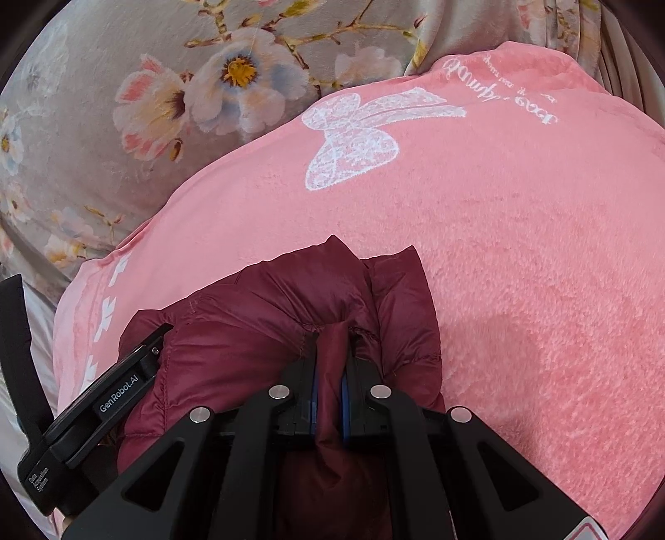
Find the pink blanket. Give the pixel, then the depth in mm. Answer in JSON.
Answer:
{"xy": [520, 249], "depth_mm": 119}

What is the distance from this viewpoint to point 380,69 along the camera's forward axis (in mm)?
358

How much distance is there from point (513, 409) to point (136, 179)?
649mm

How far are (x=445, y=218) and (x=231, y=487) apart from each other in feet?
0.575

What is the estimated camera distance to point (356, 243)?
0.181 metres

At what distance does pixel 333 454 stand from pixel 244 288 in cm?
9.9

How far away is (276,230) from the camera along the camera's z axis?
9.47 inches

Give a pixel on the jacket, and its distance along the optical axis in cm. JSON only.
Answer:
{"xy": [270, 316], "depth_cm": 12.5}

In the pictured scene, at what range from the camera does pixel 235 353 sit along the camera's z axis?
111 mm

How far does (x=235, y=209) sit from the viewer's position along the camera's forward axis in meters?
0.300

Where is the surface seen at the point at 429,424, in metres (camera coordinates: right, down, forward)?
(0.031, 0.047, 0.068)

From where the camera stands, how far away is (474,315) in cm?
11.4

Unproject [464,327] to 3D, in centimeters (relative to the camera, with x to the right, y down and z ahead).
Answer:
(6.4, 2.4, 11.3)

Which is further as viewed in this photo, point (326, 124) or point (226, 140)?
point (226, 140)

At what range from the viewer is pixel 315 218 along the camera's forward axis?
223 mm

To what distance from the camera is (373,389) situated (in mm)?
78

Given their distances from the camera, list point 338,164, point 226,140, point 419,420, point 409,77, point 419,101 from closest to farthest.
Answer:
point 419,420 → point 338,164 → point 419,101 → point 409,77 → point 226,140

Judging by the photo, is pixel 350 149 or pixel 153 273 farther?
pixel 153 273

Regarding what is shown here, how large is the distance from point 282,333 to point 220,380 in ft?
0.125
